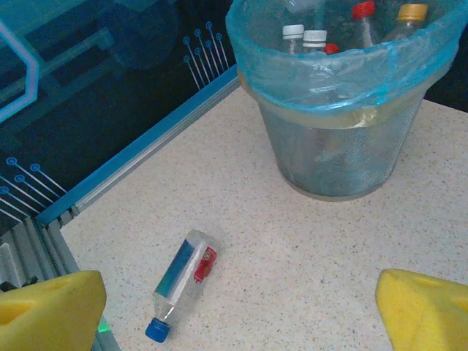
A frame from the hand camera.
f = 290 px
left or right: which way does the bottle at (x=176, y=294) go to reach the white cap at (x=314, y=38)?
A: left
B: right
B
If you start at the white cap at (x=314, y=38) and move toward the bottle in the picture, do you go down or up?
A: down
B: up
A
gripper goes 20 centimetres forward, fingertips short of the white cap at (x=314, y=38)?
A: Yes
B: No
A
